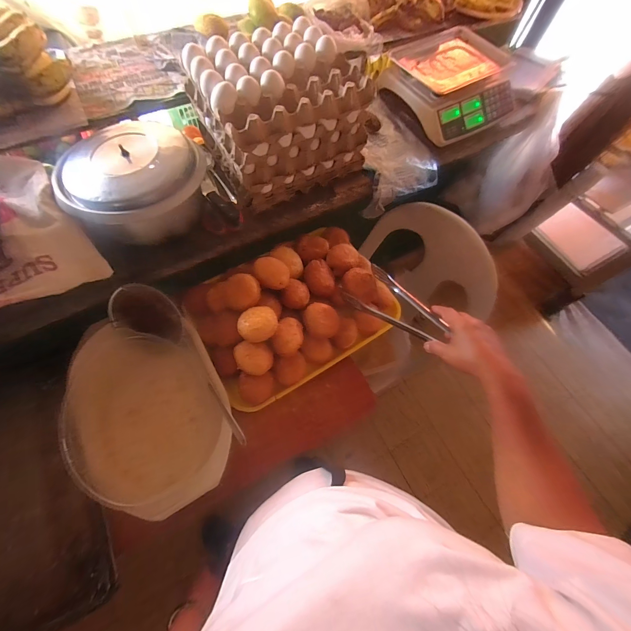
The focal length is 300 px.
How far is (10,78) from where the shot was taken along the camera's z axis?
1.811ft

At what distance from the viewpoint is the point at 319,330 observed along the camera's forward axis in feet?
1.901

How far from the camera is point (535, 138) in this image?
2.954ft

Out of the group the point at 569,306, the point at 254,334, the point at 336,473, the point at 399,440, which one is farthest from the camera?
the point at 569,306

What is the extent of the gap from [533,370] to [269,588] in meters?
1.622

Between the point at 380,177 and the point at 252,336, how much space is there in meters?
0.483

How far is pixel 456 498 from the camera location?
117.7cm

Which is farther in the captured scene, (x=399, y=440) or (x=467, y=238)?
(x=399, y=440)

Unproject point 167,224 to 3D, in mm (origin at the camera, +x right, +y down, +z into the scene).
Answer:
(-277, -171, 564)

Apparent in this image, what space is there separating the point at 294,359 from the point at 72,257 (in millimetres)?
408

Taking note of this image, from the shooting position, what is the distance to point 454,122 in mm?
755

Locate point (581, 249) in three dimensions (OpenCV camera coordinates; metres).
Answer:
(1.176, -0.292, 1.329)

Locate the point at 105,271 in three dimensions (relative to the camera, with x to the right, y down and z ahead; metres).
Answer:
(-0.365, -0.077, 0.524)

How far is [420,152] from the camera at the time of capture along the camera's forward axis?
2.443 feet

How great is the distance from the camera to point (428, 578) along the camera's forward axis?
0.658 feet

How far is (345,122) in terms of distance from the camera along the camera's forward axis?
571 mm

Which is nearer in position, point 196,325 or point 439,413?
point 196,325

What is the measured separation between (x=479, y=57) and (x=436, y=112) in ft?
0.753

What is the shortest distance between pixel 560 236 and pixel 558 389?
69.7 cm

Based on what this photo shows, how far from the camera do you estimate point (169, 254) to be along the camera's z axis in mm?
619

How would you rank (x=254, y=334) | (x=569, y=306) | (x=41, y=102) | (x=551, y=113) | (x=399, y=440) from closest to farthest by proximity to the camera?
(x=254, y=334), (x=41, y=102), (x=551, y=113), (x=399, y=440), (x=569, y=306)

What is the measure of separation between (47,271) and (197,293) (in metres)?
0.230

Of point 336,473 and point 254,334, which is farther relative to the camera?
point 254,334
